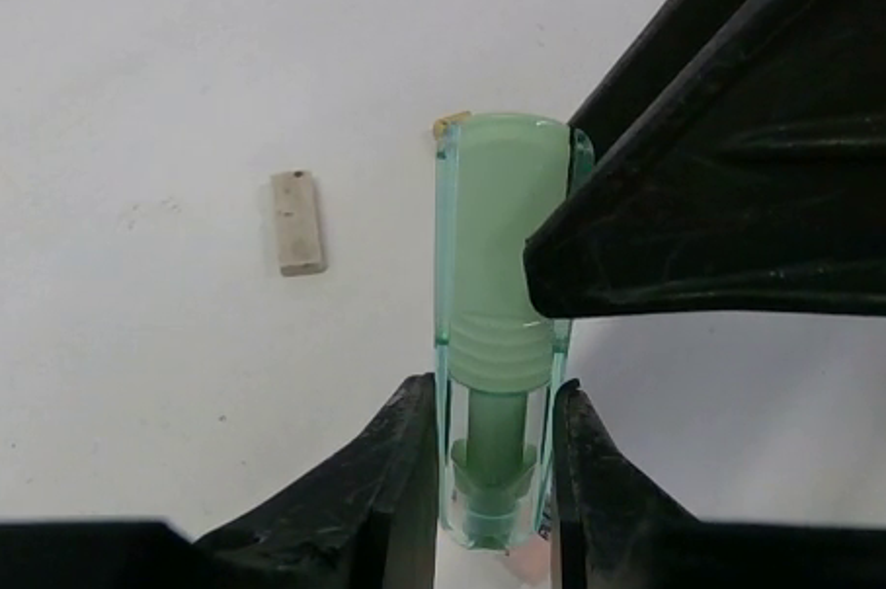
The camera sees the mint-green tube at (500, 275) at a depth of 13.5 cm.
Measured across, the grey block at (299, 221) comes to 2.3 cm.
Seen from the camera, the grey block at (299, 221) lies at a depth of 37.5 cm.
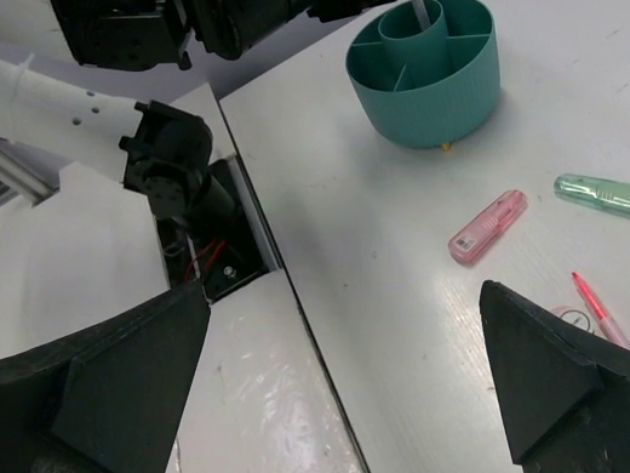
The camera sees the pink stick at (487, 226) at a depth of 41.8 cm.
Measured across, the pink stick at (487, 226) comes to 2.8 cm.
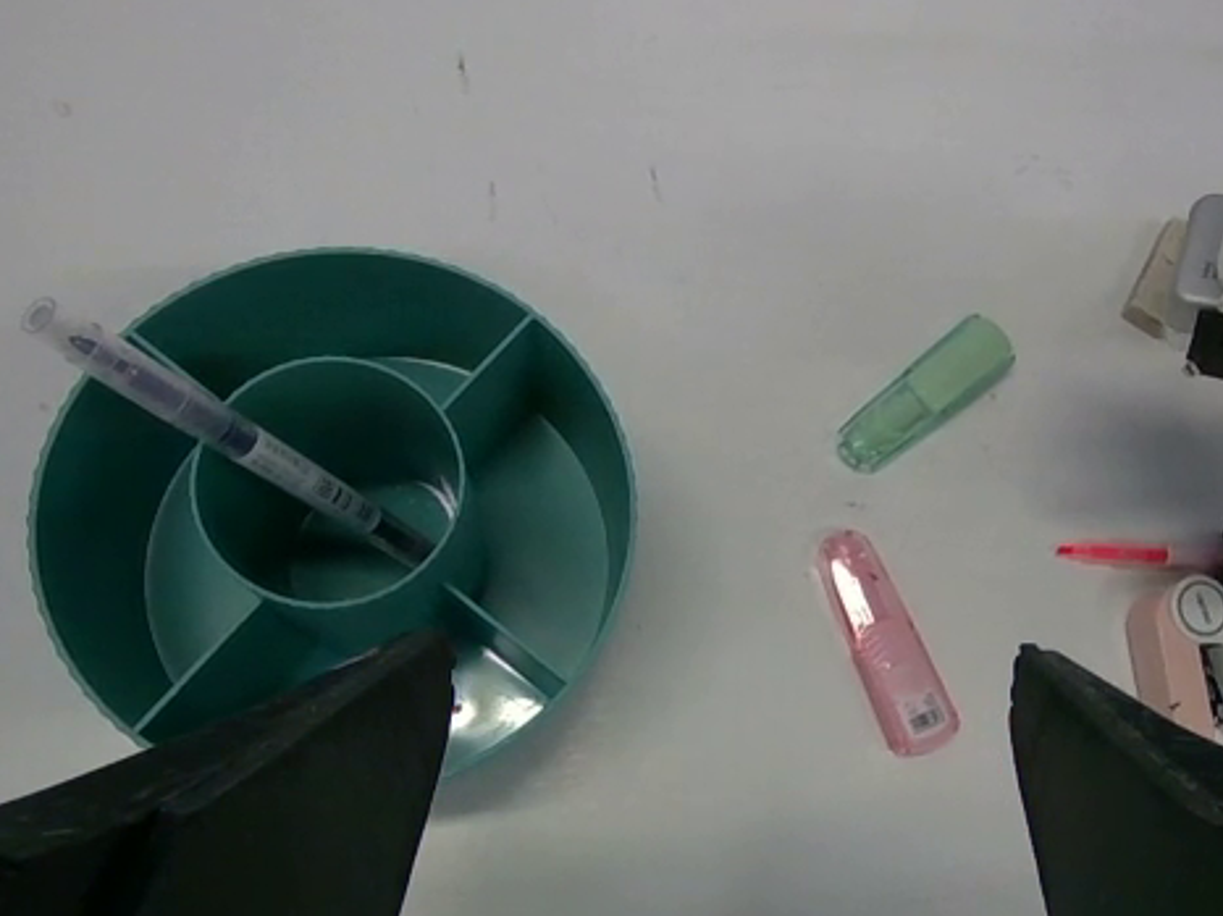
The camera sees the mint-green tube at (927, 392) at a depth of 40.3 cm.
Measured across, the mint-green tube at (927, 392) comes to 2.5 cm.
